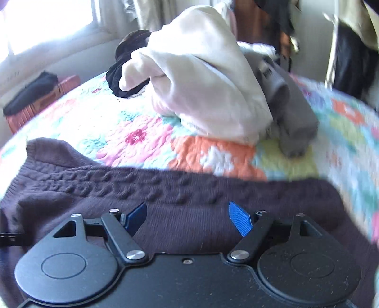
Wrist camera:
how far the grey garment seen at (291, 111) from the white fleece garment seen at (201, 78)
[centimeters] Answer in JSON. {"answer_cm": 19.7}
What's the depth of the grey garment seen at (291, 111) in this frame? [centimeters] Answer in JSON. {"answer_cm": 28.3}
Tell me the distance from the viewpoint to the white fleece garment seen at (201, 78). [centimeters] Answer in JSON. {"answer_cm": 20.4}
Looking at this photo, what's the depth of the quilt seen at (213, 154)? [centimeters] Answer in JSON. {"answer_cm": 30.0}
